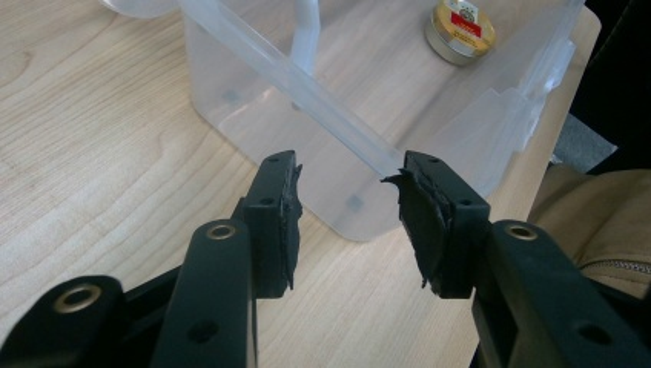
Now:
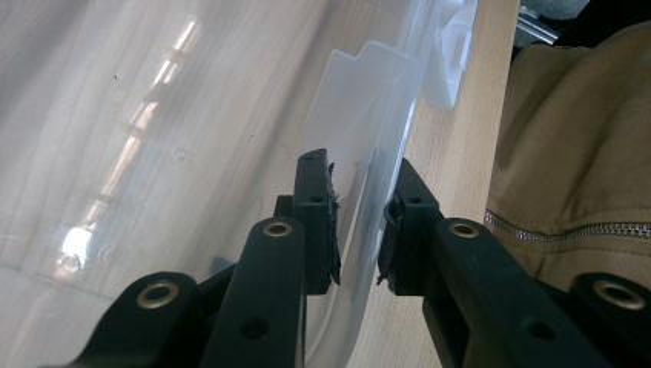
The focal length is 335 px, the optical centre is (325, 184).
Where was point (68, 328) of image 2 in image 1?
hidden
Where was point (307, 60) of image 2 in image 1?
[428, 108]
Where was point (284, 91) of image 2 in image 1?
[411, 119]
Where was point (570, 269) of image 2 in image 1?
hidden
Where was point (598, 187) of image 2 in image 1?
[599, 243]
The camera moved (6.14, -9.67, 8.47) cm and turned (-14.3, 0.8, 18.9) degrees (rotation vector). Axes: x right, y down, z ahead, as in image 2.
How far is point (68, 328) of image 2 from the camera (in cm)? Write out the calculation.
In image 1: hidden, so can't triangulate
Depth by eye ≈ 14.0 cm
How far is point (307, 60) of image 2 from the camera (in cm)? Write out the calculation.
In image 1: (428, 108)
Lens distortion: small
Corrected for the turn = (428, 108) rotated by (14.3, -0.8, -18.9) degrees = (386, -18)
Shift in x = 386 - 307 = 79 px
Pixels from centre = 386 - 325 = 61 px
Depth = (focal length · move right - pixels from centre · move ahead) / shift = (335 · 6.14 - 61 · 8.47) / 79 = (2056.9 - 516.67) / 79 = 1540.23 / 79 = 19.5 cm
